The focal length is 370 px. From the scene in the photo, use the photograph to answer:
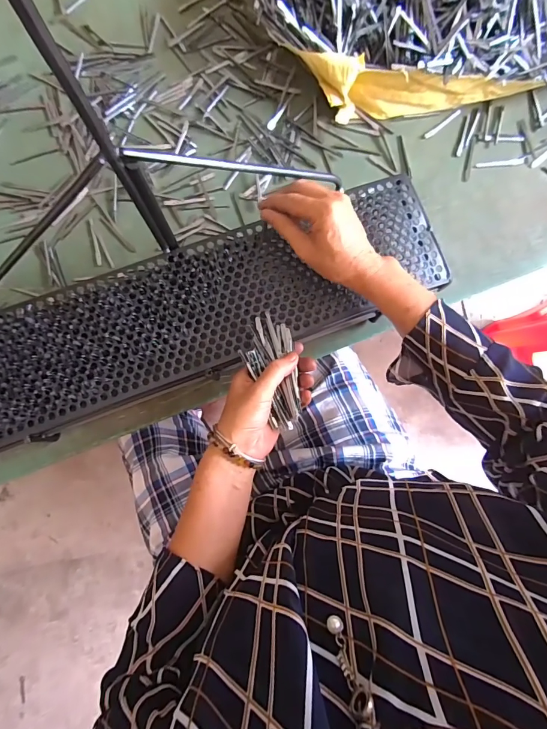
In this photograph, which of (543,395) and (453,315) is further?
(453,315)

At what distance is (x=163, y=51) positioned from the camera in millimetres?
529

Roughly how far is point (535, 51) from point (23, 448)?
32.97 inches

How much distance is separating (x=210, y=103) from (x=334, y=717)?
2.156ft

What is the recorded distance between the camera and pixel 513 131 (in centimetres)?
53.2

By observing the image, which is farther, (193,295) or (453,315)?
(193,295)

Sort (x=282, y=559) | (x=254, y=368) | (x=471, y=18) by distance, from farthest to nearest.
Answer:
(x=471, y=18), (x=254, y=368), (x=282, y=559)

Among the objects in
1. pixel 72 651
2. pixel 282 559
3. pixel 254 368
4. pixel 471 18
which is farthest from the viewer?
pixel 72 651

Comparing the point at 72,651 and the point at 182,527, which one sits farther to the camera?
the point at 72,651

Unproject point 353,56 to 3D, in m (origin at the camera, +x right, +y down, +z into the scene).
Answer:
(0.102, -0.392, 0.468)

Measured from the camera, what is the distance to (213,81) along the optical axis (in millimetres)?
523

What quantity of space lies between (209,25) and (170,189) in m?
0.261

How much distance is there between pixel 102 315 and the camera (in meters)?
0.405

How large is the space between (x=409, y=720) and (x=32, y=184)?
67.2 centimetres

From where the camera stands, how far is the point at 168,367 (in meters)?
0.405

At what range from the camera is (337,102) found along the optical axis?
489mm

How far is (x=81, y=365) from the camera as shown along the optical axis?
1.309 ft

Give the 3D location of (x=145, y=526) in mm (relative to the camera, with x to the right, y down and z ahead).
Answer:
(-182, 230, 523)

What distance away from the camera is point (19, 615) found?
1.047 m

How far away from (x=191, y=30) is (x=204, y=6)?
0.043 m

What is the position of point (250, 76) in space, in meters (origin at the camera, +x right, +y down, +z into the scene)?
(-0.033, -0.412, 0.526)

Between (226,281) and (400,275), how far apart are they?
186mm

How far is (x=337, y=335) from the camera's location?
49.2 centimetres
